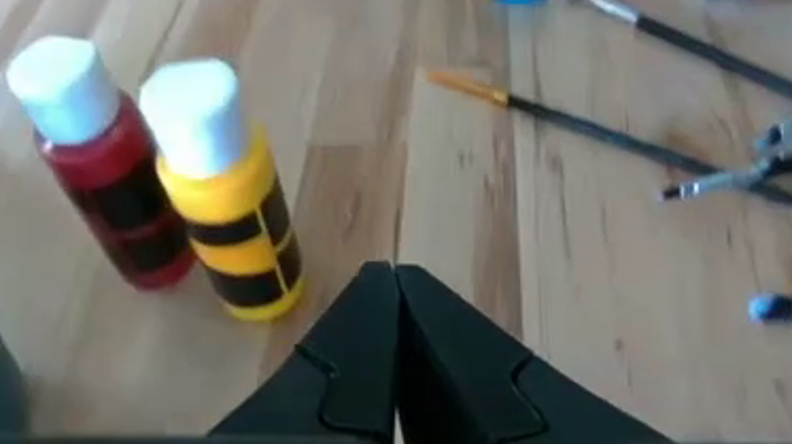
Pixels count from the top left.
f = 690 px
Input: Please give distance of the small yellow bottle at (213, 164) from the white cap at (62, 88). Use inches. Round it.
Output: Somewhere around 2 in.
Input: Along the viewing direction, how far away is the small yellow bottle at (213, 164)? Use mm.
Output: That's 190 mm.
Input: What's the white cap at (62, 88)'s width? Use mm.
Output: Just about 25 mm.
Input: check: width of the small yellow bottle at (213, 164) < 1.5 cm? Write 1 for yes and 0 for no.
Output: 0
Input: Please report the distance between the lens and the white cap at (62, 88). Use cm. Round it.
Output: 19 cm.
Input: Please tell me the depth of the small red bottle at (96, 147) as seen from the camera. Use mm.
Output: It's roughly 210 mm from the lens.
